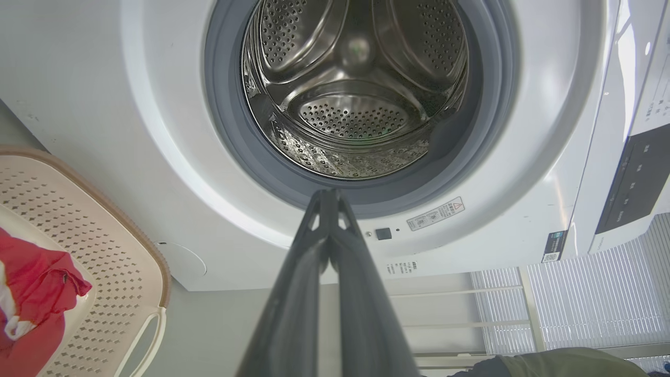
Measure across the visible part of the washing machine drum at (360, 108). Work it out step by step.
True size ≈ 33.6 cm
Edge pixels: (211, 108), (498, 108)
Apparent size = 498 - 211 = 287 px
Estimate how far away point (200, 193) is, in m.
0.384
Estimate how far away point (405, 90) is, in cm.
65.7
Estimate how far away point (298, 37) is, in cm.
61.8
